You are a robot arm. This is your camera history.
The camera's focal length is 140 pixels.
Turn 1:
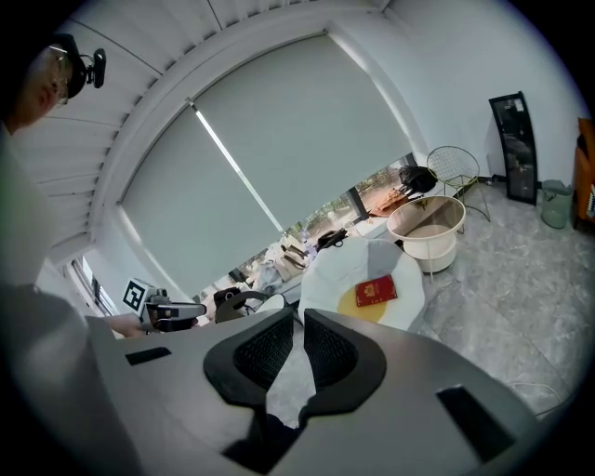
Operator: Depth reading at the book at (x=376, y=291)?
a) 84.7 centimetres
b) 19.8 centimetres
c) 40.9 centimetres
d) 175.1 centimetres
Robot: a)
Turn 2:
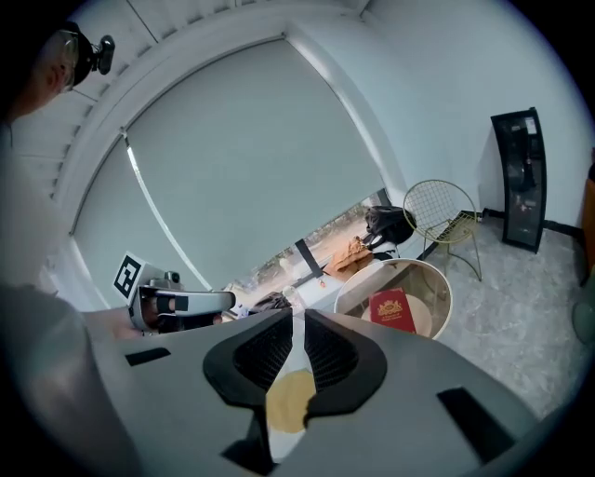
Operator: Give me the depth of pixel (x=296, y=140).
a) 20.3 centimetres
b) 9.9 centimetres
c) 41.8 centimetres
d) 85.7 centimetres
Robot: d)
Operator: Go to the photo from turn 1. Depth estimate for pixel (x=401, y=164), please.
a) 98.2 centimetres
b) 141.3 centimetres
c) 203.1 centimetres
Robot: b)
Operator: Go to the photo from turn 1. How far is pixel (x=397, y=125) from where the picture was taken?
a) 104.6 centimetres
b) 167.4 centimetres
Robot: a)
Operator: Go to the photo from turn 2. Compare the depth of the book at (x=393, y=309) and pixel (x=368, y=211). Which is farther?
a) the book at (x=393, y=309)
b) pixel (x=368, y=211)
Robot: b)
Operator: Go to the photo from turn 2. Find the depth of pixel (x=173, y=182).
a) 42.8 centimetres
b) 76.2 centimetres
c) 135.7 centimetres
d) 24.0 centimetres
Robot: b)
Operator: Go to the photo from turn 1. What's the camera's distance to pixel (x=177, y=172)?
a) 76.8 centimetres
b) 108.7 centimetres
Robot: b)
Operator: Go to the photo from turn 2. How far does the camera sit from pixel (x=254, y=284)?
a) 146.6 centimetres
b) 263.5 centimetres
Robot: a)
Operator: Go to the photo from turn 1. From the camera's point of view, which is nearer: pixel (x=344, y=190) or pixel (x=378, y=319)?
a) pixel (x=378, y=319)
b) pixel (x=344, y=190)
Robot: a)
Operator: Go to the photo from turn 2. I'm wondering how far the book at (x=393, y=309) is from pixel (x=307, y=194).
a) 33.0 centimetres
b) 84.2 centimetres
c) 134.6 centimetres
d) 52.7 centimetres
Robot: b)
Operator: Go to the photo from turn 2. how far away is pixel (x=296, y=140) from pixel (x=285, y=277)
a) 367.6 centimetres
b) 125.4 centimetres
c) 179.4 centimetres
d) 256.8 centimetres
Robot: b)
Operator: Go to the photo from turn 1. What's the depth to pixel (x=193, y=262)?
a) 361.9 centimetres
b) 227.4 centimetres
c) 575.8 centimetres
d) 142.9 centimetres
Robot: d)
